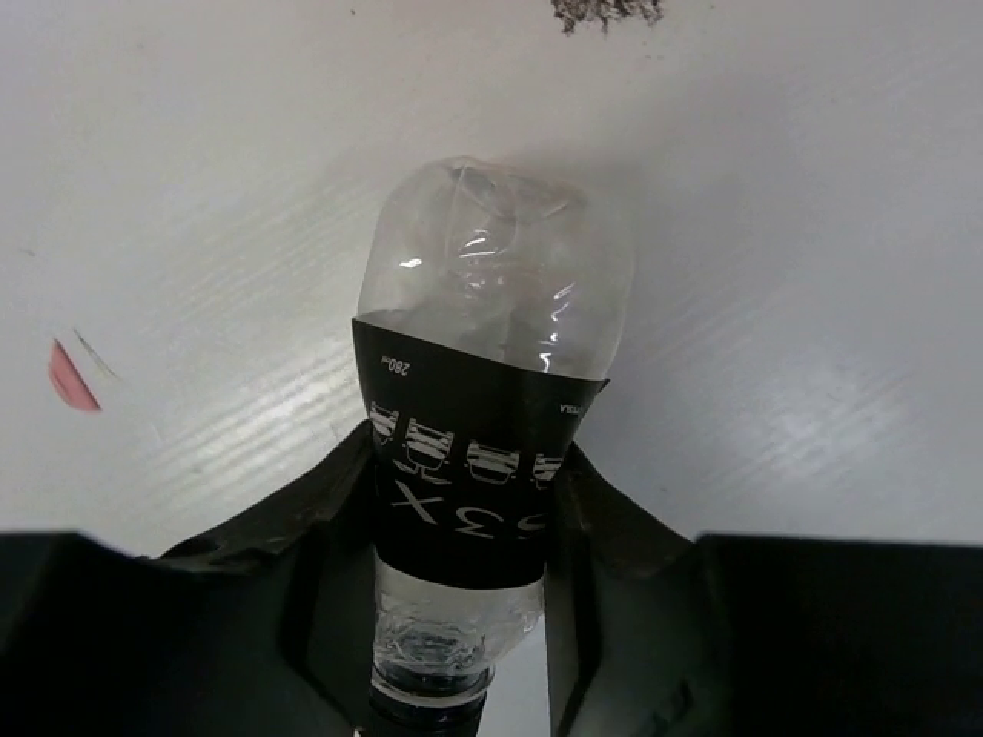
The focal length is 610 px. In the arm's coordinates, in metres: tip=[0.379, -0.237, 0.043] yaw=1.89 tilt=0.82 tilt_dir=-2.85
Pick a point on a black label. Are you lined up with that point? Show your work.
Black label: pixel (472, 436)
Going straight down, the gripper lands at: (466, 441)
Gap right in the image ≈ 0.001 m
Gap up in the image ≈ 0.007 m
Image right, in the arm's axes = (cos(yaw), sin(yaw)) = (cos(1.89), sin(1.89)) = (-0.314, 0.949)
Image up, in the arm's axes = (-sin(yaw), cos(yaw)) = (-0.949, -0.314)
Move = gap right * image right + gap up * image up = 0.001 * (-0.314, 0.949) + 0.007 * (-0.949, -0.314) = (-0.007, -0.001) m
New position = tip + move = (0.379, -0.237) + (-0.007, -0.001) = (0.372, -0.238) m
Length of the move = sqrt((-0.007)^2 + (-0.001)^2) = 0.007 m
Lined up (within 0.02 m)? 0.007 < 0.02, so yes
